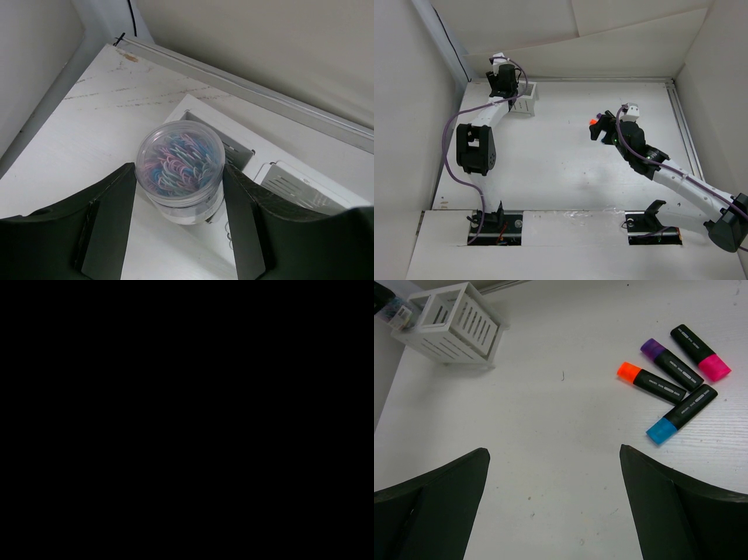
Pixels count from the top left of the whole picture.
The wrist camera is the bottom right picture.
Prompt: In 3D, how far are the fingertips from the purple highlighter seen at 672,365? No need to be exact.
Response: approx 27 centimetres

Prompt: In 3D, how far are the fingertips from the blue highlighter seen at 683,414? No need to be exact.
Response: approx 23 centimetres

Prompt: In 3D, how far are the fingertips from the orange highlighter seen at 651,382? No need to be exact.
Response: approx 25 centimetres

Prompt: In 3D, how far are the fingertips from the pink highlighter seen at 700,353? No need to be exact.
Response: approx 29 centimetres

